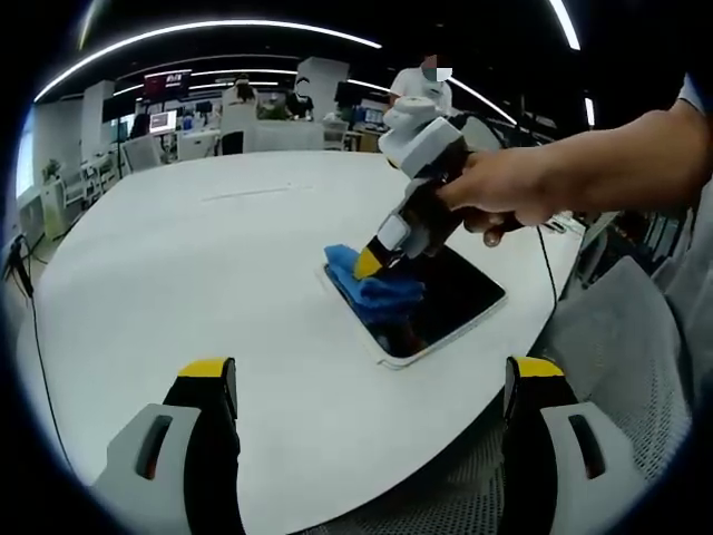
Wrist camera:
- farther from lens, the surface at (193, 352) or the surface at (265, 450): surface at (193, 352)
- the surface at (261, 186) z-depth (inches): 23
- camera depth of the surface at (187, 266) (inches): 11
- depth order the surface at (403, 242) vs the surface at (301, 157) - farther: surface at (301, 157)
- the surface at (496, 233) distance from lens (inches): 8
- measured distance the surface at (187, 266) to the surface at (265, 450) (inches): 11
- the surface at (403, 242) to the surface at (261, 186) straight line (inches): 21
